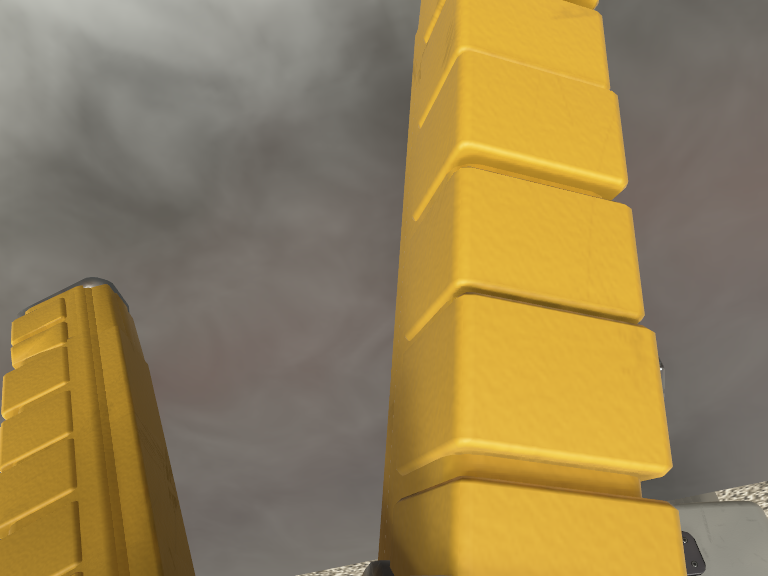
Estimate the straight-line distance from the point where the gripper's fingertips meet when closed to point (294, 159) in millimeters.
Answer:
102

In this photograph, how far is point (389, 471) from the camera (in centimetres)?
6.1

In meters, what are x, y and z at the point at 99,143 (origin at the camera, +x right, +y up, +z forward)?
(-0.103, 0.052, 0.224)

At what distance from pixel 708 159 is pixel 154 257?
0.23 m

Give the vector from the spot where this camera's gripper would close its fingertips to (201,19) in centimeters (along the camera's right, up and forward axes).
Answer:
(-5.4, 7.4, 5.6)

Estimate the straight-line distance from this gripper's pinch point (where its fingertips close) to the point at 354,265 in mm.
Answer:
126

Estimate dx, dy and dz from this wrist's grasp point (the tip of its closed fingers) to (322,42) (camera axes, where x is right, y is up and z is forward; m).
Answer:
(-0.016, 0.069, 0.063)

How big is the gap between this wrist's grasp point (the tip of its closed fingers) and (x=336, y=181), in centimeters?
10.3

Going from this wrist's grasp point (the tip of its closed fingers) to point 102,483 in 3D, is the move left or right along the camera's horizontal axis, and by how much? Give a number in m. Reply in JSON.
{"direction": "left", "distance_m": 0.040}

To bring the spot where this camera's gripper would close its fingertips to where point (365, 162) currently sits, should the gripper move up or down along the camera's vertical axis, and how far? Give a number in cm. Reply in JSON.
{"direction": "up", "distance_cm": 3.5}

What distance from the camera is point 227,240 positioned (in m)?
0.26

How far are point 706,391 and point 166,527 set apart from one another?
31.9 centimetres

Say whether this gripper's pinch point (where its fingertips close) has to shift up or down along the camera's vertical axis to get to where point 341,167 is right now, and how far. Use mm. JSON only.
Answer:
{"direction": "up", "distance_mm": 34}

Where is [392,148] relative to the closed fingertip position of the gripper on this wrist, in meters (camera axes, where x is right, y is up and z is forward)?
(0.007, 0.040, 0.090)

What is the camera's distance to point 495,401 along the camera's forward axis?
0.04 metres

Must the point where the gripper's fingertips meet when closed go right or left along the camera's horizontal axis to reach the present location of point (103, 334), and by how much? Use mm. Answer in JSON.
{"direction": "left", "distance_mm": 53}

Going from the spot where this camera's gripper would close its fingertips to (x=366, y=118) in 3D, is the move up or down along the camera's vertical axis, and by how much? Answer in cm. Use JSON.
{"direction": "up", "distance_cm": 4.9}

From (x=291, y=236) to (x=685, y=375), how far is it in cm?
21.9

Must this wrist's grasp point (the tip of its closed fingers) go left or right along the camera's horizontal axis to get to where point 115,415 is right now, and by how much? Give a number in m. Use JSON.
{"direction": "left", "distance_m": 0.043}

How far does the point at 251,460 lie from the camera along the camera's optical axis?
361mm
